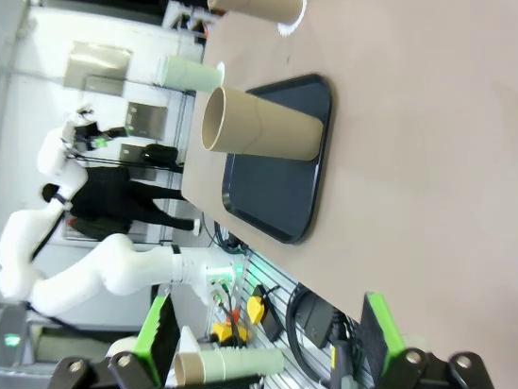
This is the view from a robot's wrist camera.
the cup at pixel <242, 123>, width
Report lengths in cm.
About 7.2cm.
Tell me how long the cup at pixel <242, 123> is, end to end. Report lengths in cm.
around 16.4cm
